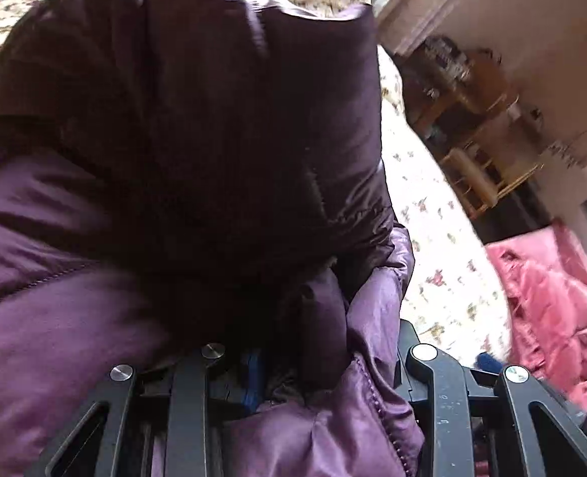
When the point at (572,140) and the point at (300,68) are compared by camera distance, the farther is the point at (572,140).
From where the picture was taken, the point at (521,286) is about 0.735 meters away.
Comparing the point at (399,177) and the point at (214,455), the smaller distance from the camera belongs to the point at (214,455).
The point at (399,177) and the point at (214,455) are 0.435 meters apart.
The real-world distance between the point at (572,140) and the point at (494,232) is approximately 1.240 meters.
The distance from the camera to the point at (584,170) is 1.630 meters.
